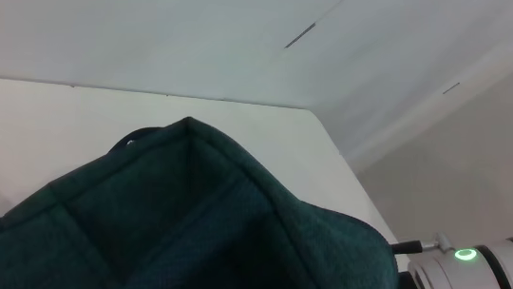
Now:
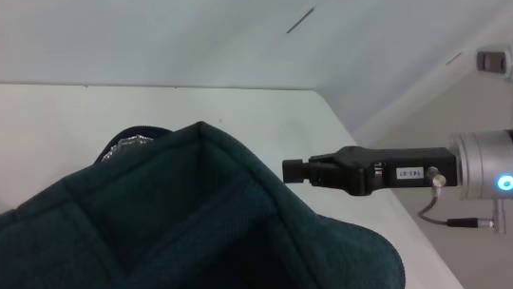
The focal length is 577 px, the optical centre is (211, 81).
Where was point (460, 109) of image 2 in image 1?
[454, 140]
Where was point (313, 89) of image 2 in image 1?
[308, 108]
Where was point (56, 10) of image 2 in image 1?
[46, 2]
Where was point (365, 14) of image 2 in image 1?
[366, 34]
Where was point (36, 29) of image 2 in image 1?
[23, 21]
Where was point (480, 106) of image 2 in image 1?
[474, 139]
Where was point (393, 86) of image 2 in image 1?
[389, 111]
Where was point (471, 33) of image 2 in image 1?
[471, 63]
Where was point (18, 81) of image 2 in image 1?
[1, 75]
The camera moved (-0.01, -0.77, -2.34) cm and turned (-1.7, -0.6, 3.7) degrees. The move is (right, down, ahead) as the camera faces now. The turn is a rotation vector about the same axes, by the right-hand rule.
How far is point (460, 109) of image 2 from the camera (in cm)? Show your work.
Same point in image 1: (454, 140)
Lens distortion: small
With the camera's turn undone = (454, 140) rotated by (1.7, 0.6, -3.7) degrees = (463, 107)
Disparity in x = 463 - 460 = 3 px, too small to triangulate
Depth ≈ 152.6 cm
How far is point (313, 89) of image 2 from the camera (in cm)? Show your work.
Same point in image 1: (308, 108)
Lens distortion: small
With the camera's turn undone = (308, 108) rotated by (1.7, 0.6, -3.7) degrees = (315, 84)
Disparity in y = 84 - 89 = -5 px, too small to triangulate
Depth ≈ 91.9 cm
